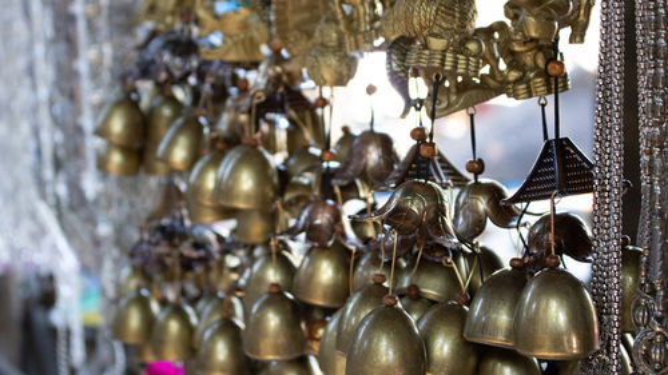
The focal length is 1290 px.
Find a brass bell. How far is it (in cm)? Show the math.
Position in the image: (556, 318)
Edge pixels: (555, 256), (563, 359)
Size in the image = sqrt((563 - 555)^2 + (359 - 256)^2) = 103 px
Actual size: about 4.9 cm
Depth = focal length * actual size / size in the image = 1290 * 4.9 / 103 = 61.4 cm
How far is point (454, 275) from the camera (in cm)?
70.5
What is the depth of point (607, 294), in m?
0.627
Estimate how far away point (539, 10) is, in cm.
66.1
